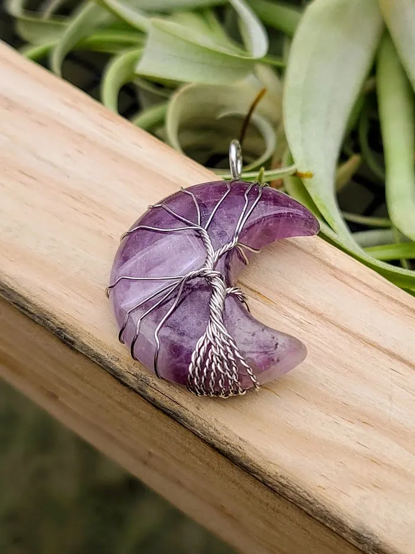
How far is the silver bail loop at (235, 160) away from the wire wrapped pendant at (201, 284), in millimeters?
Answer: 28 millimeters
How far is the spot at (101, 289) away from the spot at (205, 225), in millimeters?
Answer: 19 millimeters
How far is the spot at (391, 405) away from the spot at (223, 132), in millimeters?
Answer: 73 millimeters
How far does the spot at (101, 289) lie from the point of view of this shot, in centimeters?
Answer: 13.1 centimeters
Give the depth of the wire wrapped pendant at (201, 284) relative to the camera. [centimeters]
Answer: 12.7 centimeters
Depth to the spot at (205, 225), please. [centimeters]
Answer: 13.1 centimeters
